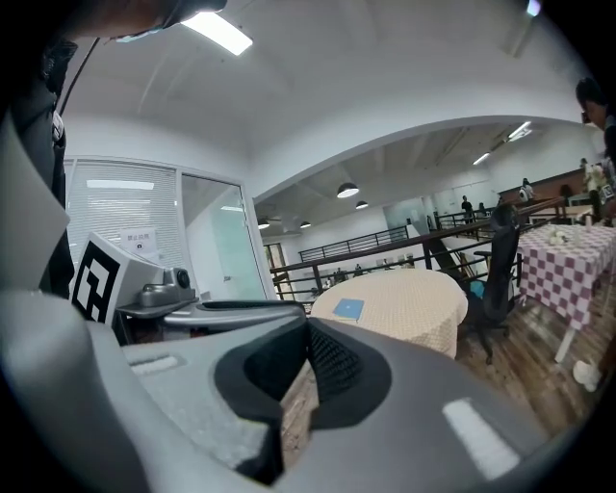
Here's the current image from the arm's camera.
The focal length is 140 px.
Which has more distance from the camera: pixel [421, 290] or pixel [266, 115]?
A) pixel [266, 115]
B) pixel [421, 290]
A) pixel [266, 115]
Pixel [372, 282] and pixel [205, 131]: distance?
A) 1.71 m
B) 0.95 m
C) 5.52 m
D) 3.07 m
D) 3.07 m
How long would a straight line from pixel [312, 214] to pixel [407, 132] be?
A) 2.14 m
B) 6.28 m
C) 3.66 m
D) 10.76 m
B) 6.28 m
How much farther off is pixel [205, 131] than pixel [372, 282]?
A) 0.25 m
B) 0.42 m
B) 0.42 m
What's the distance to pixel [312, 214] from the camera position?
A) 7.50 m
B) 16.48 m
A) 7.50 m
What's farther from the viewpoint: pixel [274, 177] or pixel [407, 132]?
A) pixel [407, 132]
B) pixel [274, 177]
B) pixel [274, 177]
